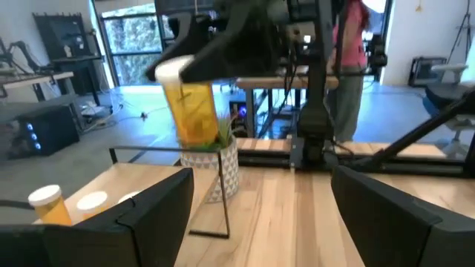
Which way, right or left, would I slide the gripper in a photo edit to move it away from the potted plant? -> Right
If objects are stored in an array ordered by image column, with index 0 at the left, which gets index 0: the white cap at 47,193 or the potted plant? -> The white cap
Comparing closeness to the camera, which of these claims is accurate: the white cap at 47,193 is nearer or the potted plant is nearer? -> The white cap is nearer
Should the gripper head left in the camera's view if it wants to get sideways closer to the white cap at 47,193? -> Yes
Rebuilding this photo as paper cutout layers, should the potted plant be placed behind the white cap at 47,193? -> Yes
